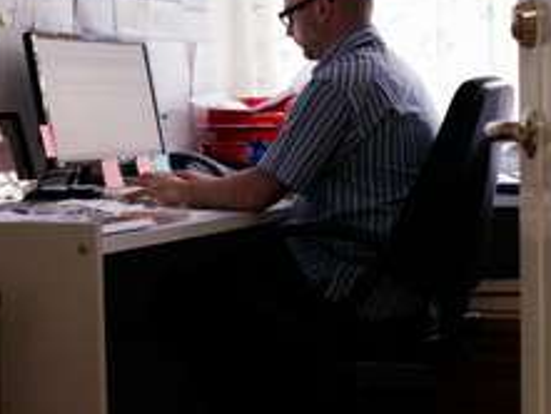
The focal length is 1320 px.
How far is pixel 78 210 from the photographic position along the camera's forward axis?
8.06 ft

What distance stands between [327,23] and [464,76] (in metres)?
0.87

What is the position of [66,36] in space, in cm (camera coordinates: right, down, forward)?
(-47, -38, 297)

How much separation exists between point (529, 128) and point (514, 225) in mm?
2328

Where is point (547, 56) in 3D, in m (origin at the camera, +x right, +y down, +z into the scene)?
(0.25, -0.14, 1.18)

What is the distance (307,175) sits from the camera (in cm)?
265

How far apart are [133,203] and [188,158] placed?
714mm

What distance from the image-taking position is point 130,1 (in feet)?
11.0

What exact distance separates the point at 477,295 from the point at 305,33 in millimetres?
807

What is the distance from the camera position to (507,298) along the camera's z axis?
324 centimetres

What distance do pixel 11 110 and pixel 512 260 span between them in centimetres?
141

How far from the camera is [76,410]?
218cm

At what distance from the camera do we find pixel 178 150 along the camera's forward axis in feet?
11.6

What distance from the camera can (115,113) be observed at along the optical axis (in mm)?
3113

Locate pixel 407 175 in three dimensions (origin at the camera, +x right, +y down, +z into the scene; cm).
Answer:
(27, -6, 269)

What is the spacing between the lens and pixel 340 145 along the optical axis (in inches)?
105

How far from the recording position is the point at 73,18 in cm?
311
